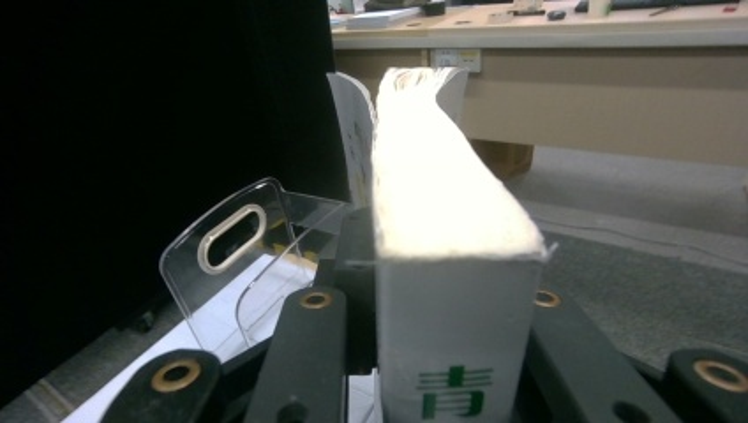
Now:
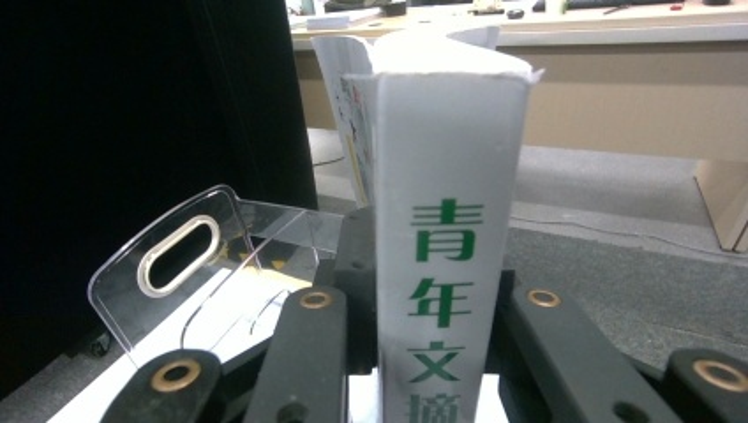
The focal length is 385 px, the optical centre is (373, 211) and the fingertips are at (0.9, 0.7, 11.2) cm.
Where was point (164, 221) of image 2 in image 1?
[221, 207]
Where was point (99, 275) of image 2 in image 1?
[169, 251]
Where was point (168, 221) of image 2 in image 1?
[224, 207]
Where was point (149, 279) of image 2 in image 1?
[207, 257]
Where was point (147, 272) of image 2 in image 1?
[206, 251]
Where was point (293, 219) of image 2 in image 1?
[332, 211]
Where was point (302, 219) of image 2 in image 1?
[339, 211]
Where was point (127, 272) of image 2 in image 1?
[190, 250]
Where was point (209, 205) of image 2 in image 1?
[257, 195]
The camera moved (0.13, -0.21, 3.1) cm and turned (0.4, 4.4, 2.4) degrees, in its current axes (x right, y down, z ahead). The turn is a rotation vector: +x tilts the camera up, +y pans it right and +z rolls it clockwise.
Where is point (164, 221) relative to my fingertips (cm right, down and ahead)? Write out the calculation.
Match in image 1: (221, 207)
Lens distortion: small
Corrected for the turn = (221, 207) rotated by (-0.4, -4.4, -2.4) degrees = (186, 217)
Shift in x = 186 − 164 = 22 px
Pixels from centre = 186 − 373 = -187 px
Depth = (focal length × move right − pixels from centre × move ahead) / shift = (385 × 0.13 − (-187) × 3.1) / 22 = (50.05 − (-579.7)) / 22 = 629.75 / 22 = 28.6 cm
Right of the camera = (x − centre x) × depth / focal length = (164 − 373) × 28.6 / 385 = -15.5 cm
Down from the camera = (y − centre y) × depth / focal length = (221 − 211) × 28.6 / 385 = 0.7 cm
From the fingertips = (right, down, depth) − fingertips = (-15.5, 0.7, 28.6) − (0.9, 0.7, 11.2) = (-16.4, 0.0, 17.4) cm
Between the fingers? no
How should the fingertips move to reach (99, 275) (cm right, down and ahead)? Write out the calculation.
Match in image 1: (169, 251)
Lens distortion: small
Corrected for the turn = (169, 251) rotated by (-0.4, -4.4, -2.4) degrees = (131, 265)
Shift in x = 131 − 99 = 32 px
Pixels from centre = 131 − 373 = -242 px
Depth = (focal length × move right − pixels from centre × move ahead) / shift = (385 × 0.13 − (-242) × 3.1) / 32 = (50.05 − (-750.2)) / 32 = 800.25 / 32 = 25.0 cm
Right of the camera ≈ -18.0 cm
Down from the camera ≈ 4.2 cm
From the fingertips = (right, down, depth) − fingertips = (-18.0, 4.2, 25.0) − (0.9, 0.7, 11.2) = (-18.9, 3.5, 13.8) cm
Between the fingers? no
